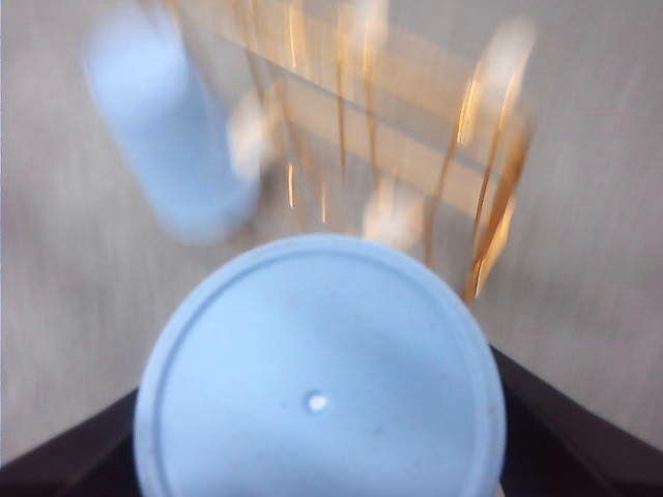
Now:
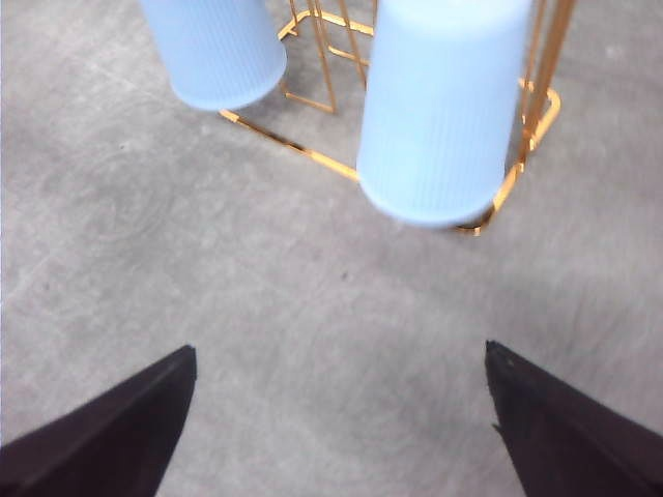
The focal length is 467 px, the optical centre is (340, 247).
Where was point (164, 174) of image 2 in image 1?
[144, 273]
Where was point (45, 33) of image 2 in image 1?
[19, 103]
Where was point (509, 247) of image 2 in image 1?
hidden
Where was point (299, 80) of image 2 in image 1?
[273, 177]
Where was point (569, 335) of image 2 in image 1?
hidden
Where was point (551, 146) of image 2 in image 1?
[501, 266]
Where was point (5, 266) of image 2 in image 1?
out of view
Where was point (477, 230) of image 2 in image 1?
hidden
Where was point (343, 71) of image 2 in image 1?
[314, 171]
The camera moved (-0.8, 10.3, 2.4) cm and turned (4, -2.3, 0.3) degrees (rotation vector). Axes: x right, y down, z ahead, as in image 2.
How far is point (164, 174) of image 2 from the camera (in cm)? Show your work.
In image 1: (144, 273)
Lens distortion: small
Corrected for the turn = (144, 273) rotated by (-4, 2.3, -0.3) degrees = (165, 306)
Disparity in y = 306 - 174 = 132 px
Pixels from centre = 306 - 247 = 59 px
Depth = (focal length × move down - pixels from centre × move ahead) / disparity = (467 × 10.3 - 59 × 2.4) / 132 = (4810.1 - 141.6) / 132 = 4668.5 / 132 = 35.4 cm
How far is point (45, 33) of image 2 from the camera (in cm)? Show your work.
In image 1: (19, 103)
Lens distortion: small
Corrected for the turn = (19, 103) rotated by (-4, 2.3, -0.3) degrees = (51, 143)
Disparity in y = 143 - 33 = 110 px
Pixels from centre = 143 - 247 = -104 px
Depth = (focal length × move down - pixels from centre × move ahead) / disparity = (467 × 10.3 - (-104) × 2.4) / 110 = (4810.1 - (-249.6)) / 110 = 5059.7 / 110 = 46.0 cm
